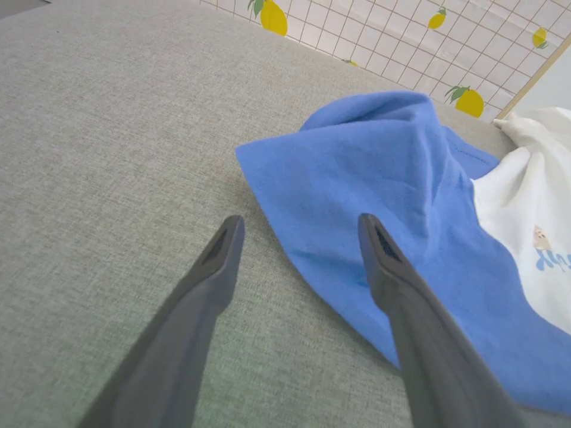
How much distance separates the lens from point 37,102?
0.544ft

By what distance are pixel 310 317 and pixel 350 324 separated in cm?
1.7

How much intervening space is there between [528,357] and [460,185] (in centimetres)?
9.8

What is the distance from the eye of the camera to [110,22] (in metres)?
0.246

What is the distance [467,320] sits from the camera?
0.138m

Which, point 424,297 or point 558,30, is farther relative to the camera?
point 558,30

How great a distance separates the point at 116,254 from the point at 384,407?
128 millimetres

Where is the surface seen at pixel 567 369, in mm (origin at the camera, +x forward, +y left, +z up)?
(123, -127, -70)

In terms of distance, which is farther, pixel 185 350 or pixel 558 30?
pixel 558 30

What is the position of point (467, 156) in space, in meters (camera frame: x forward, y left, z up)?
(0.226, -0.146, 0.047)

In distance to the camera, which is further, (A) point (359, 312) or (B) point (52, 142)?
(B) point (52, 142)

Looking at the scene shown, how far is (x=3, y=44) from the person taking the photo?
0.196 meters

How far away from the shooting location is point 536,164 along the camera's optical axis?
21.7cm

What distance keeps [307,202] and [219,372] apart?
0.078 m

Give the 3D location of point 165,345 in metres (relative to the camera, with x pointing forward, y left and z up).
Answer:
(0.062, 0.025, -0.028)

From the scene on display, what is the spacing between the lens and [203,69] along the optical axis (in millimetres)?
226

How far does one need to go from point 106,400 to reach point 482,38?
918 mm

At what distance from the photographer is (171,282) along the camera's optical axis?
4.88 inches

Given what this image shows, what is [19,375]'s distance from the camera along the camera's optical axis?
0.312 ft

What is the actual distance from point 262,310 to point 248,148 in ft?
0.243

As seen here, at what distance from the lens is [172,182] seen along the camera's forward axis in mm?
153

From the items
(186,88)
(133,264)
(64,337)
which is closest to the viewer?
(64,337)

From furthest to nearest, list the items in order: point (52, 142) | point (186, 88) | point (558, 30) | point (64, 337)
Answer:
point (558, 30), point (186, 88), point (52, 142), point (64, 337)
